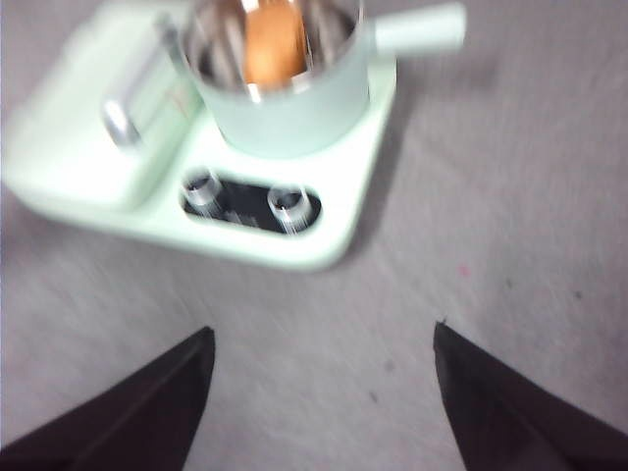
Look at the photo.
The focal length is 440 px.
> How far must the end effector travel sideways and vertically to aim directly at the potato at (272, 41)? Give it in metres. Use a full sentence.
Aiming the tool tip at the potato at (272, 41) without moving forward requires 0.041m left and 0.087m up.
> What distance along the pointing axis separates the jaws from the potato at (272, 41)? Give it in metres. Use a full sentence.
Depth-wise, along the approach, the potato at (272, 41) lies in front of the fingers by 0.290m.
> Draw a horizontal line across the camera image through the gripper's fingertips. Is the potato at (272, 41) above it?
Yes.
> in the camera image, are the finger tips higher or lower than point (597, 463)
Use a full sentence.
The finger tips are higher in the camera image.
